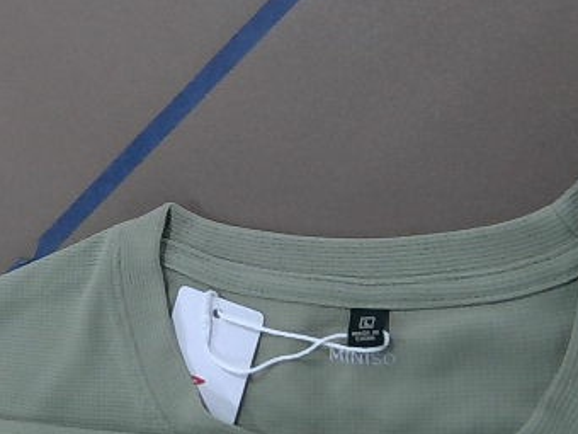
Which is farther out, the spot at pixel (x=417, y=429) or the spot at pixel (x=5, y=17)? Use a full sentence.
Given the spot at pixel (x=417, y=429) and the spot at pixel (x=5, y=17), the farther one from the lens is the spot at pixel (x=5, y=17).

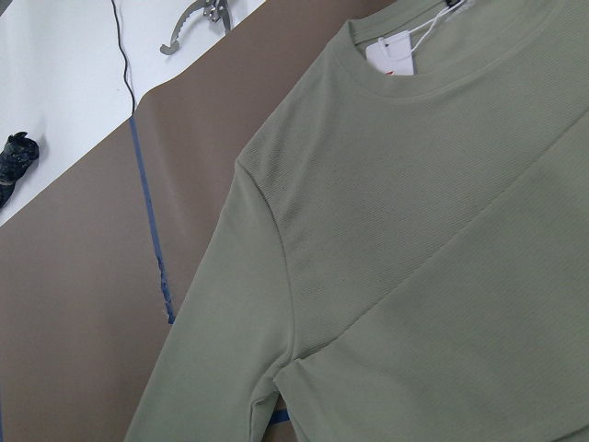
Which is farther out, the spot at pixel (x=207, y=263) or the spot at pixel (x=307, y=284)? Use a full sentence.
Given the spot at pixel (x=207, y=263) and the spot at pixel (x=307, y=284), the farther one from the lens is the spot at pixel (x=207, y=263).

